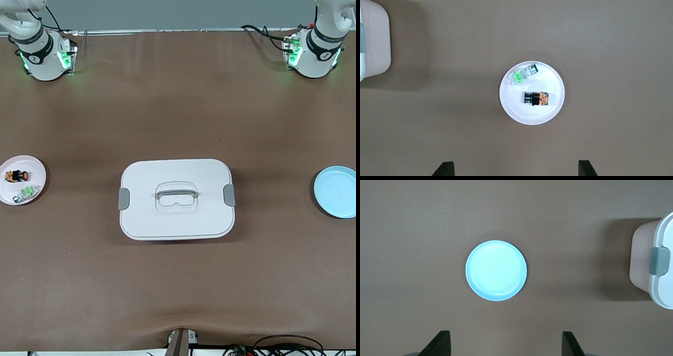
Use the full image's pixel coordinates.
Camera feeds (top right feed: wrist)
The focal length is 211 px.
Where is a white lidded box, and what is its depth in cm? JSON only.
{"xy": [369, 39], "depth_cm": 48.8}
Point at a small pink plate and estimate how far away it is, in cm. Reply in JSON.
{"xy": [532, 118], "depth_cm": 62.2}
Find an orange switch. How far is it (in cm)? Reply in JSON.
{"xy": [537, 99], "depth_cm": 58.8}
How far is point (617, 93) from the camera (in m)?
0.607
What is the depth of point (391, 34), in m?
0.597
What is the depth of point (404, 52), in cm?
60.5
